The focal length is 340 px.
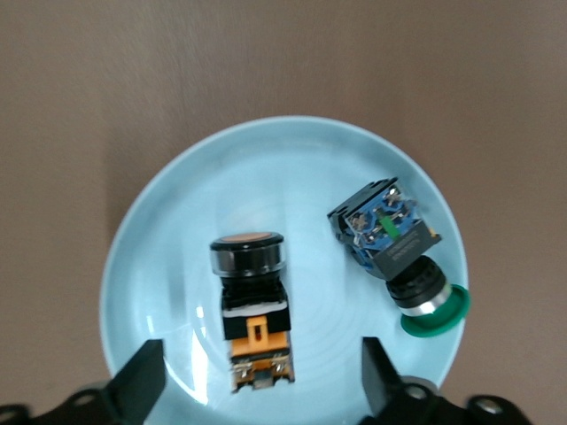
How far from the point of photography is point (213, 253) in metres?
0.156

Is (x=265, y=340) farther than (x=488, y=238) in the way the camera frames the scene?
No

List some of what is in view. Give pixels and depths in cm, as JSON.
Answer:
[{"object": "green cap", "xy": [442, 317], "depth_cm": 17.3}, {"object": "orange switch", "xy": [252, 305], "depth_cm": 15.0}]

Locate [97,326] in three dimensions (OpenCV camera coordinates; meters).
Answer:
(-0.096, 0.056, 0.173)

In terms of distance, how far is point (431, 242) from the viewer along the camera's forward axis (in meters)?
0.165

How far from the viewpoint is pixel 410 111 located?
0.635 ft

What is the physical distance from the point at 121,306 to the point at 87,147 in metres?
0.079

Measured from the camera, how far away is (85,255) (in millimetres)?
169

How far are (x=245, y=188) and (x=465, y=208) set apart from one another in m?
0.131

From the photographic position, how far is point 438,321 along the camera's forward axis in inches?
6.83

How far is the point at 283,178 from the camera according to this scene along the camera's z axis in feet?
0.587

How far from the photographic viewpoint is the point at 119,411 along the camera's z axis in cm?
10.8

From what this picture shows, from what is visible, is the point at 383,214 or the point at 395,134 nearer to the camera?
the point at 383,214

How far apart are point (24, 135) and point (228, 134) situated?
0.318 ft

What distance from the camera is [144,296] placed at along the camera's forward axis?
17.0 centimetres

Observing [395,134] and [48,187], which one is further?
[395,134]

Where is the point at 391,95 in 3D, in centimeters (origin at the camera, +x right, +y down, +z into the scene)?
(5.8, -6.8, 19.1)

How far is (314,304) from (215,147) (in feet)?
0.321
